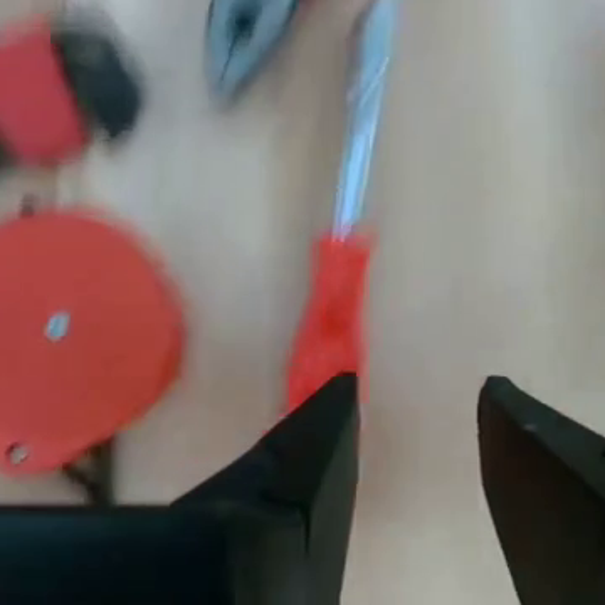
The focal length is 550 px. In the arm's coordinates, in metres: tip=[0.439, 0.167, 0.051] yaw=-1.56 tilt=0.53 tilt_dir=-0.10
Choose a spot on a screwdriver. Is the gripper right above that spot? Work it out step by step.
Screwdriver: at (333, 320)
Going straight down, the gripper lands at: (397, 402)
Gap right in the picture ≈ -0.019 m
Gap up in the picture ≈ 0.023 m
Picture right, in the arm's axes = (cos(yaw), sin(yaw)) = (cos(-1.56), sin(-1.56)) = (0.011, -1.000)
Picture up, in the arm's axes = (-sin(yaw), cos(yaw)) = (1.000, 0.011)
Move = gap right * picture right + gap up * picture up = -0.019 * (0.011, -1.000) + 0.023 * (1.000, 0.011) = (0.023, 0.019) m
New position = tip + move = (0.439, 0.167) + (0.023, 0.019) = (0.462, 0.186) m
Distance to move = sqrt(0.023^2 + 0.019^2) = 0.030 m
Lined up (within 0.02 m)? 0.030 >= 0.02, so no
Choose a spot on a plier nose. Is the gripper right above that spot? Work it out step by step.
Plier nose: at (244, 42)
Going straight down, the gripper lands at: (397, 402)
Gap right in the picture ≈ -0.044 m
Gap up in the picture ≈ 0.097 m
Picture right, in the arm's axes = (cos(yaw), sin(yaw)) = (cos(-1.56), sin(-1.56)) = (0.011, -1.000)
Picture up, in the arm's axes = (-sin(yaw), cos(yaw)) = (1.000, 0.011)
Move = gap right * picture right + gap up * picture up = -0.044 * (0.011, -1.000) + 0.097 * (1.000, 0.011) = (0.097, 0.045) m
New position = tip + move = (0.439, 0.167) + (0.097, 0.045) = (0.536, 0.212) m
Distance to move = sqrt(0.097^2 + 0.045^2) = 0.107 m
Lined up (within 0.02 m)? 0.107 >= 0.02, so no
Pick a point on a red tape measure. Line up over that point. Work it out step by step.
Red tape measure: at (36, 355)
Going straight down, the gripper lands at: (397, 402)
Gap right in the picture ≈ -0.088 m
Gap up in the picture ≈ 0.010 m
Picture right, in the arm's axes = (cos(yaw), sin(yaw)) = (cos(-1.56), sin(-1.56)) = (0.011, -1.000)
Picture up, in the arm's axes = (-sin(yaw), cos(yaw)) = (1.000, 0.011)
Move = gap right * picture right + gap up * picture up = -0.088 * (0.011, -1.000) + 0.010 * (1.000, 0.011) = (0.009, 0.088) m
New position = tip + move = (0.439, 0.167) + (0.009, 0.088) = (0.448, 0.255) m
Distance to move = sqrt(0.009^2 + 0.088^2) = 0.088 m
Lined up to begin with (within 0.02 m)? 0.088 >= 0.02, so no
